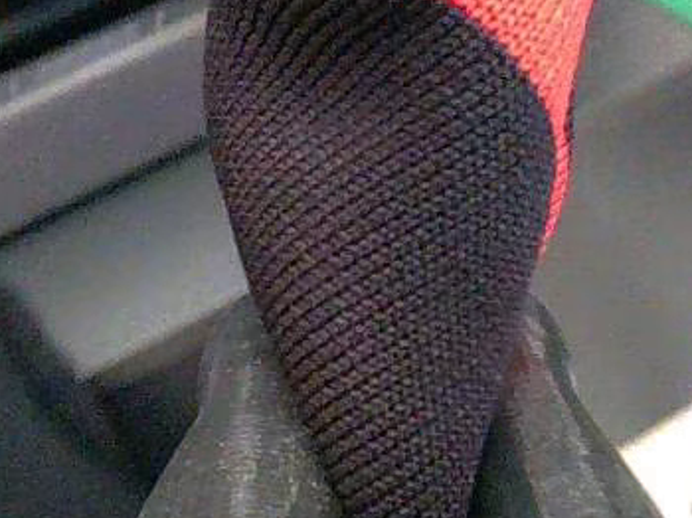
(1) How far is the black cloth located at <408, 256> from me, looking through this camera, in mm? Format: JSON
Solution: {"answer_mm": 57}
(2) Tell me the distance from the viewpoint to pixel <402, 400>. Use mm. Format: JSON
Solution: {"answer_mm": 59}
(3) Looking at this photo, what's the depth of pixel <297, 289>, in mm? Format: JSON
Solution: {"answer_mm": 60}
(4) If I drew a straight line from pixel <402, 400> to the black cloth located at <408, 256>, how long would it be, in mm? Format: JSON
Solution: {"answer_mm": 11}
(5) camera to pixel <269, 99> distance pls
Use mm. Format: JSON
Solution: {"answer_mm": 61}
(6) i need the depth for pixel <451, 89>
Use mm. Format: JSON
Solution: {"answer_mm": 57}
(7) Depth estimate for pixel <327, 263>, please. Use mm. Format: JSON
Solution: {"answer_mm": 59}
